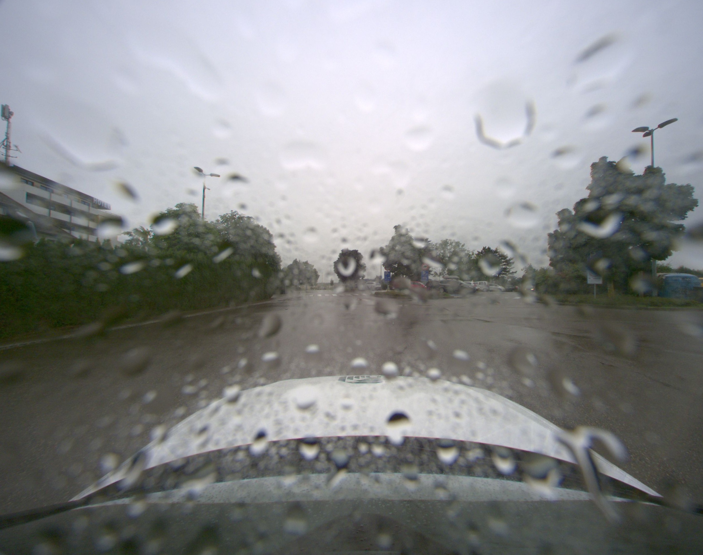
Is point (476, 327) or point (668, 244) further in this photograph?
point (668, 244)

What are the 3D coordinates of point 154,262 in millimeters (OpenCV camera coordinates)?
(-8771, -562, 11415)

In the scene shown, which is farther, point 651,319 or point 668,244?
point 668,244

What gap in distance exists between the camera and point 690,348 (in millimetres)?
5253

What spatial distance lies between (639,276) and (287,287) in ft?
94.2

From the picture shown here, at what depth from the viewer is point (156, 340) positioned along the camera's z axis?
11.3 meters

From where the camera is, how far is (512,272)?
69.1 metres

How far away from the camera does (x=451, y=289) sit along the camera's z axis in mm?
32573

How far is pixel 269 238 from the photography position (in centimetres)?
4431

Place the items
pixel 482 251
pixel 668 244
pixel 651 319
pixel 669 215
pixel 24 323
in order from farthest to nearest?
pixel 482 251 > pixel 669 215 > pixel 668 244 > pixel 651 319 > pixel 24 323

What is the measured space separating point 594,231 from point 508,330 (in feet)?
35.9

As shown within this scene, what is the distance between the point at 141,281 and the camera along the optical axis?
10.8 metres

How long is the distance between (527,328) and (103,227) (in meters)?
79.7

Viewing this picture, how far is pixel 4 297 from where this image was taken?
6.91m

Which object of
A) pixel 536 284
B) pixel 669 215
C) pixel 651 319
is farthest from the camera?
pixel 536 284

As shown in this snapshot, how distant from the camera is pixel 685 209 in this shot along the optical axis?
1233cm

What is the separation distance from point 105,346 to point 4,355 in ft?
8.24

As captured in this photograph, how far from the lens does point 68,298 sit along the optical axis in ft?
27.5

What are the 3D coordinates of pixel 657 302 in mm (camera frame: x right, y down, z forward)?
(14053, 1233, 12264)

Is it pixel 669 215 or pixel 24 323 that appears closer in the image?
pixel 24 323

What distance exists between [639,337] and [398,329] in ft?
18.8

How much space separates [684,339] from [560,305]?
8.47 metres

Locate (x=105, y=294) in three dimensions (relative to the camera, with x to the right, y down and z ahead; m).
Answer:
(-9.00, 0.67, 9.44)
